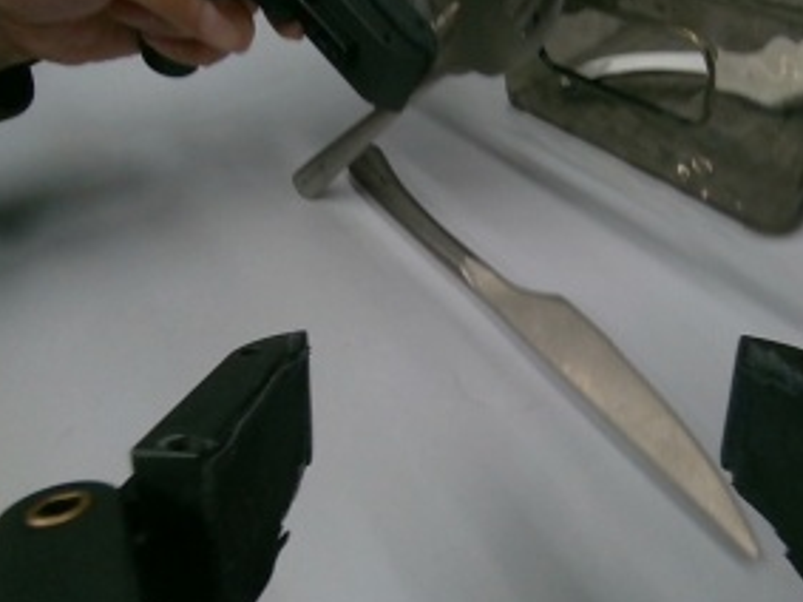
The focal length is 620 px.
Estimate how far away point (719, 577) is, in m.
0.148
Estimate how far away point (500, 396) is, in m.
0.194
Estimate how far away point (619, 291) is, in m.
0.210
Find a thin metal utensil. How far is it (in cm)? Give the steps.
Location: (563, 336)
Edge pixels: (549, 366), (590, 322)
Size in pixels = √((590 − 549)² + (366 − 322)²) = 60 px
Actual size ≈ 2.0 cm
Distance = focal length × actual size ÷ size in pixels = 620 × 2.0 ÷ 60 = 20.7 cm
